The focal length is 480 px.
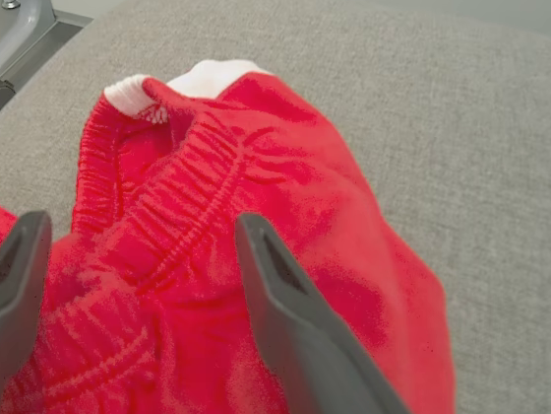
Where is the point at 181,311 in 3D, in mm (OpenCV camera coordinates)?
(-19, 22, 99)

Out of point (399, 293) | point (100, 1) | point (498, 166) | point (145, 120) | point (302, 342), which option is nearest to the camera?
point (302, 342)

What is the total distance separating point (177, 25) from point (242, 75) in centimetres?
10.0

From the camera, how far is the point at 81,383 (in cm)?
7.9

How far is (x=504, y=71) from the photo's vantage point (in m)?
0.233

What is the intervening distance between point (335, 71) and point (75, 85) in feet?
0.399

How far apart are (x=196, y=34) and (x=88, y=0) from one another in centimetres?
51.5

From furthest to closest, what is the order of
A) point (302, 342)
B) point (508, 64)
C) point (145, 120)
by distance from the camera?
point (508, 64), point (145, 120), point (302, 342)

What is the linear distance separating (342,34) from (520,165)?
4.04 inches

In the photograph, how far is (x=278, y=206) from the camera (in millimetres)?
118

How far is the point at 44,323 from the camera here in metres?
0.082

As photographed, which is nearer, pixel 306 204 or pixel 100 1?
pixel 306 204

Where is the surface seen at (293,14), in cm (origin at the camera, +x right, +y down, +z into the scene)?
(1.0, -10.1, 26.0)

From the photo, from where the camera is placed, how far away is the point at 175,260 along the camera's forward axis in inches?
4.09

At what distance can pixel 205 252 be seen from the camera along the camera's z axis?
106 mm

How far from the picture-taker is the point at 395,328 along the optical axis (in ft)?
0.334

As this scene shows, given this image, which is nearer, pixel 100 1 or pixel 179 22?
pixel 179 22

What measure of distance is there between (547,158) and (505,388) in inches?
3.62

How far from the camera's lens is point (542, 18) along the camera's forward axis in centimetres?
51.4

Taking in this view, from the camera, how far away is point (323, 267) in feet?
0.347

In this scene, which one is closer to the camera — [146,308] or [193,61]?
[146,308]

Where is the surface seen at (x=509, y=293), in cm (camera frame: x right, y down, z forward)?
(6.7, 2.5, 15.9)

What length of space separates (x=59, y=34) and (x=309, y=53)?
642 millimetres
